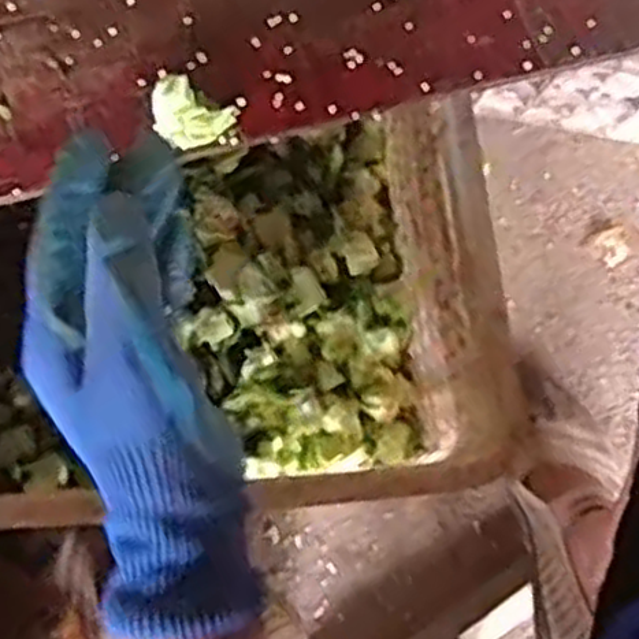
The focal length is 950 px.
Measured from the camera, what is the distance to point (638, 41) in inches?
21.16

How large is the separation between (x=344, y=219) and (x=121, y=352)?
0.497 metres

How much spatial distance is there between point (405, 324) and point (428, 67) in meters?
0.298

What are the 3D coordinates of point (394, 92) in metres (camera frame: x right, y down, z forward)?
(0.043, -0.129, 0.529)

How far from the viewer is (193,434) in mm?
344

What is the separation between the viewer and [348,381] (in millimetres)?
808

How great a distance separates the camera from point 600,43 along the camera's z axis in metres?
0.536

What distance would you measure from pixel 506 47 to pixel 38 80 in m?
0.267

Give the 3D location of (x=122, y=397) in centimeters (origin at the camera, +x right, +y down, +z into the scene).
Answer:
(-7.0, 2.6, 34.4)

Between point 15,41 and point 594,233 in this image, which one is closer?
point 15,41

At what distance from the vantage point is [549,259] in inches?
34.84

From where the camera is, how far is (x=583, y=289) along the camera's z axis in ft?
2.903

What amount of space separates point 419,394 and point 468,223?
0.796 ft

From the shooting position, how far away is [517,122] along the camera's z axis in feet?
2.899

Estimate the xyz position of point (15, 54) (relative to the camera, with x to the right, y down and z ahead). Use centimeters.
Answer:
(-17.4, -15.1, 52.2)

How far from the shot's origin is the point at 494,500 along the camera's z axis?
2.777ft

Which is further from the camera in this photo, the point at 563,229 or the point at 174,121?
the point at 563,229

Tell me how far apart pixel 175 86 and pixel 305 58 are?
0.077m

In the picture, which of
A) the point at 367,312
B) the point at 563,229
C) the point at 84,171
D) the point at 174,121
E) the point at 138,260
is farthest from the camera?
the point at 563,229

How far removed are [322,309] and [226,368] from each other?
0.091 meters

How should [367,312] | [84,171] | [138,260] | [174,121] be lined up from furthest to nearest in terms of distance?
[367,312]
[174,121]
[84,171]
[138,260]

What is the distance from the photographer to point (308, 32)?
529mm

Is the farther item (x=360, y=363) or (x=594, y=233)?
(x=594, y=233)
